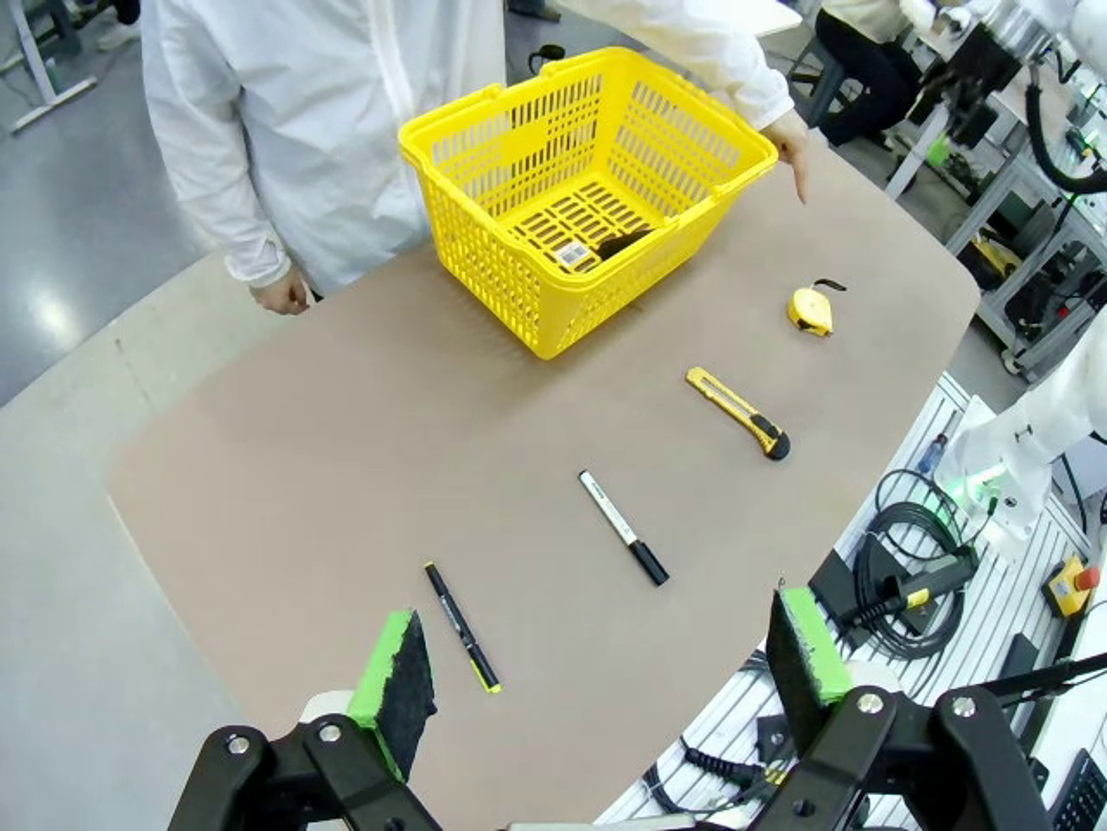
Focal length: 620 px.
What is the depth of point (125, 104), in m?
2.008
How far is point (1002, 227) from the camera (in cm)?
225.8
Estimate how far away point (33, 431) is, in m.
1.392
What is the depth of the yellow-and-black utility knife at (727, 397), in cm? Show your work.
True size ~ 14.6 cm
Edge pixels: (695, 367), (786, 454)
Size in pixels = sqrt((786 - 695)**2 + (454 - 367)**2) = 126 px
Depth = focal length * true size / size in pixels = 620 * 14.6 / 126 = 71.8 cm
